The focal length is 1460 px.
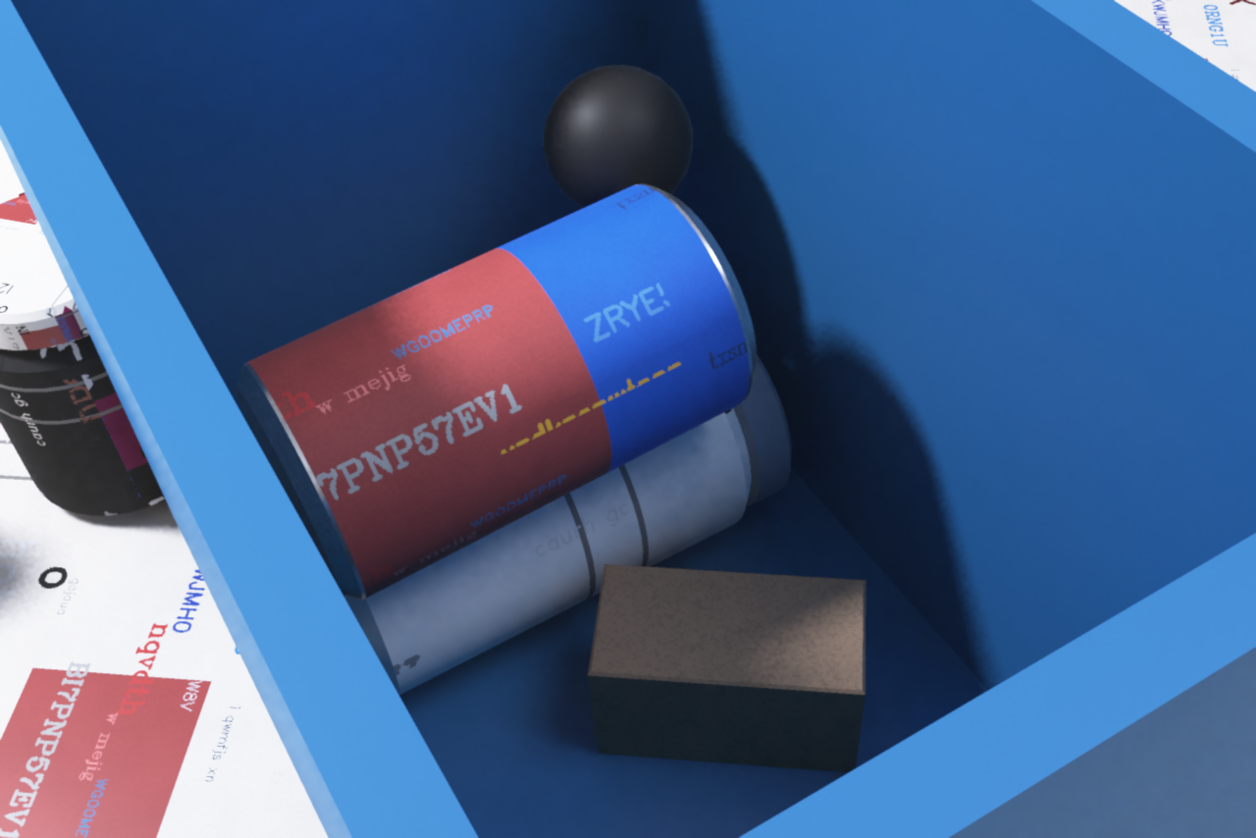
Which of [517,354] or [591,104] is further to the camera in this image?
[591,104]

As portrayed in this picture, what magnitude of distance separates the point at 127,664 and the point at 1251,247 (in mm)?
350

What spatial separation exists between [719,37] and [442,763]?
22.4 centimetres

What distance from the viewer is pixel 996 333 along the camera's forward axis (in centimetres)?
35.1

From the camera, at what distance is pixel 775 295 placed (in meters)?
0.449

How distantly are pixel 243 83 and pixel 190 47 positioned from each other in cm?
1.9

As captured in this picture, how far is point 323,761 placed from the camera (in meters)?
0.185

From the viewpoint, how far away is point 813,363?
17.53 inches

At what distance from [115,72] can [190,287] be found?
0.241 ft

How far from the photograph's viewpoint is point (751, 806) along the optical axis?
0.413m

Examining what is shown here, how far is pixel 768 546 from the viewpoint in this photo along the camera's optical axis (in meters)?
0.473

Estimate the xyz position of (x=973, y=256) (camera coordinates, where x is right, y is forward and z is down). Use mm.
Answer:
(82, 345, -38)

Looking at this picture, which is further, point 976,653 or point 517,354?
point 976,653

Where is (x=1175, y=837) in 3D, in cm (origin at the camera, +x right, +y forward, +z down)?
(8.8, 23.4, 6.7)

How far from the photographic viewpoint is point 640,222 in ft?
1.216

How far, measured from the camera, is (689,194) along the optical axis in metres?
0.475

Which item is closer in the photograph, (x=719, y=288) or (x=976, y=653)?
(x=719, y=288)

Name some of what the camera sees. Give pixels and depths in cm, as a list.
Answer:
- box (729, 667): 39.2 cm
